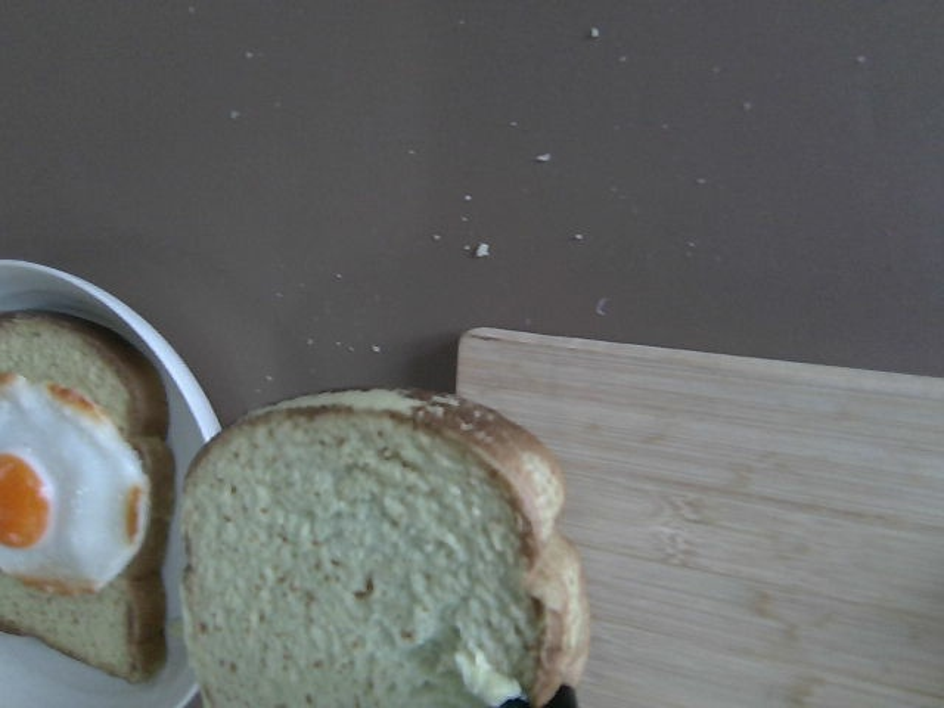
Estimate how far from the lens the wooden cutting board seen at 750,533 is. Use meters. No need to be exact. Approx. 0.19 metres.
